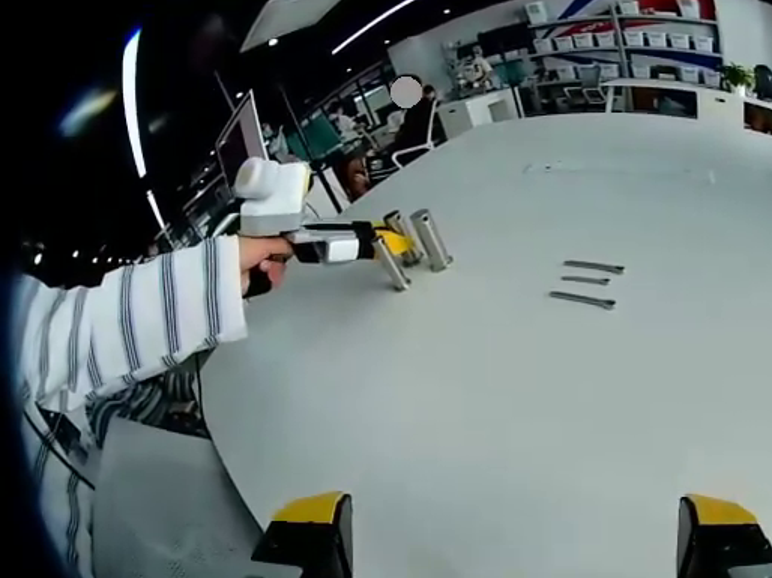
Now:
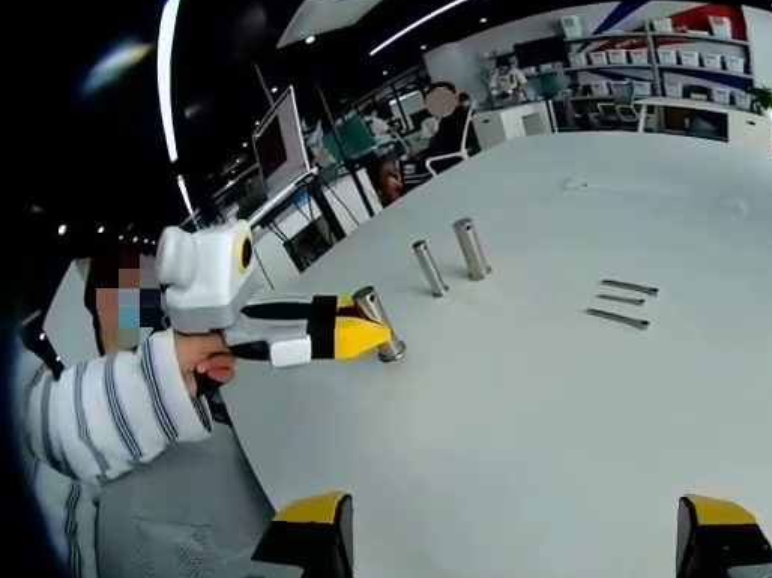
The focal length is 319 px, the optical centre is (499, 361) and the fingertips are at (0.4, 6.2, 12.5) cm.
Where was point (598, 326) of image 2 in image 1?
[563, 309]
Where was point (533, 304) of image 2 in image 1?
[496, 290]
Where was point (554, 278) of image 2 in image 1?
[517, 262]
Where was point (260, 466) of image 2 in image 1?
[240, 477]
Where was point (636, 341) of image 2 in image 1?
[603, 322]
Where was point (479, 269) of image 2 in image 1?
[440, 260]
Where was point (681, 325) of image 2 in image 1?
[649, 302]
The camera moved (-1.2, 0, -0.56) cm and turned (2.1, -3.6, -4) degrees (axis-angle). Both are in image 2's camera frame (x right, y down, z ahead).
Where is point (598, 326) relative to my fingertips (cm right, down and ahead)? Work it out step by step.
Match in image 1: (563, 309)
Lens distortion: too large to triangulate
Depth ≈ 24.1 cm
Right of the camera ≈ 7.7 cm
Down from the camera ≈ -2.7 cm
From the fingertips = (right, down, depth) - fingertips = (7.7, -2.7, 24.1) - (0.4, 6.2, 12.5) = (7.3, -8.9, 11.6) cm
Between the fingers? no
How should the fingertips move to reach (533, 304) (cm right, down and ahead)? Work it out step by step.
Match in image 1: (496, 290)
Lens distortion: too large to triangulate
Depth ≈ 27.9 cm
Right of the camera ≈ 3.1 cm
Down from the camera ≈ -5.1 cm
From the fingertips = (right, down, depth) - fingertips = (3.1, -5.1, 27.9) - (0.4, 6.2, 12.5) = (2.7, -11.3, 15.4) cm
Between the fingers? no
